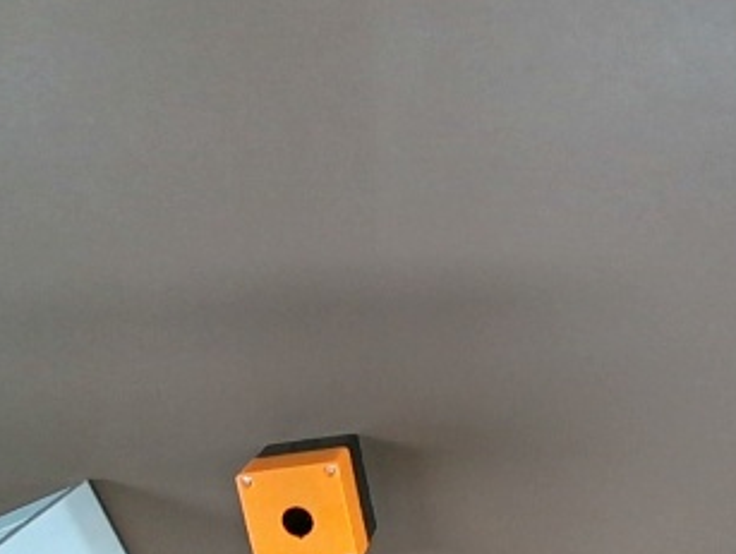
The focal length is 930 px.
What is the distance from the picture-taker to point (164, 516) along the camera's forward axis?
72.4 cm

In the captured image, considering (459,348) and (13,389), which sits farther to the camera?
(13,389)

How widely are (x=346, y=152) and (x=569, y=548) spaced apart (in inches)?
12.83

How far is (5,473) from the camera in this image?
74.5cm

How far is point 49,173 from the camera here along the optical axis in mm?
701

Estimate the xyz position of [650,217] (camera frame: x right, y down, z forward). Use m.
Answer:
(0.191, -0.041, 0.612)

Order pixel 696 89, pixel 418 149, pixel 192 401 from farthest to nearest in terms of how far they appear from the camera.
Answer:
1. pixel 192 401
2. pixel 418 149
3. pixel 696 89

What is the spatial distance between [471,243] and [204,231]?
188mm

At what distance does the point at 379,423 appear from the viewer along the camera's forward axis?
67.6 centimetres

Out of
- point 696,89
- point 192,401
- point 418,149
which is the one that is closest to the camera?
point 696,89

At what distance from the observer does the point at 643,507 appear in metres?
0.642

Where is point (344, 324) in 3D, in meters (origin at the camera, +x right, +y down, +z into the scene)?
(-0.015, 0.035, 0.670)

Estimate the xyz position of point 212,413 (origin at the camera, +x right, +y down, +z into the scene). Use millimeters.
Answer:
(-112, 101, 703)

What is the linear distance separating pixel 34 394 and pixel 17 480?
2.82 inches

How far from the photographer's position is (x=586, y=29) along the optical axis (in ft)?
1.984

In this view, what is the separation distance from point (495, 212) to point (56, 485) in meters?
0.394

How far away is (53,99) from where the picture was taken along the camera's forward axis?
0.691 m

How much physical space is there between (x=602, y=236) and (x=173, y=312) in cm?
31.1

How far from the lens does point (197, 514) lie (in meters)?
0.717

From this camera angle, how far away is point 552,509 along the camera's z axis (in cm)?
65.7

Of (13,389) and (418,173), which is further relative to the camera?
(13,389)

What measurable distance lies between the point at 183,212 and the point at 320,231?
0.098 metres

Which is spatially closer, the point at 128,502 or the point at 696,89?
the point at 696,89
